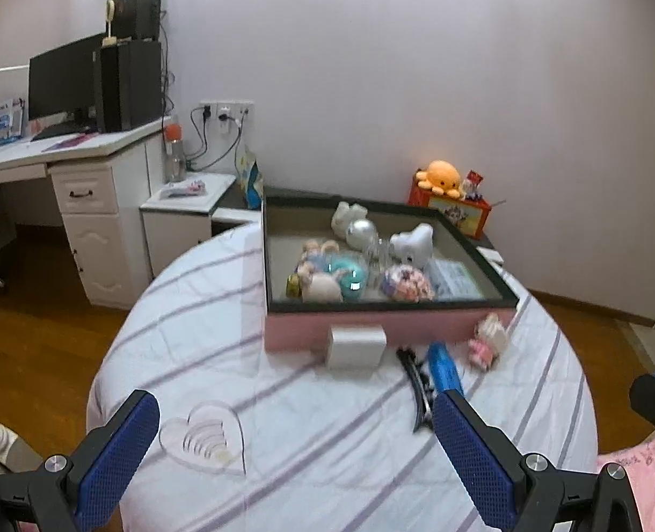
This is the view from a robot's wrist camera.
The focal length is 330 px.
What's the straight distance from the surface at (274, 53) over to the surface at (126, 218)?
A: 0.266 m
B: 1.607 m
C: 0.882 m
D: 0.484 m
Answer:
C: 0.882 m
The surface at (405, 25) is how far from the camera?
A: 1.580 m
B: 0.728 m
C: 1.073 m
Answer:
C: 1.073 m
Between the surface at (496, 398) and the surface at (274, 53), which is at greater depth?
A: the surface at (274, 53)
B: the surface at (496, 398)
Answer:
A: the surface at (274, 53)
How far is the surface at (126, 218) from me, looking through this camera?
A: 1.037 m
B: 3.560 m
C: 2.360 m
D: 1.565 m
Answer:
A: 1.037 m
Find the distance between the surface at (487, 357) and the camera.
A: 0.197 m
B: 0.307 m
Answer:
B: 0.307 m
For the log: distance between the surface at (496, 398) and the surface at (405, 25)?
A: 0.877 m
B: 1.383 m
C: 0.556 m
D: 2.180 m
Answer:
B: 1.383 m
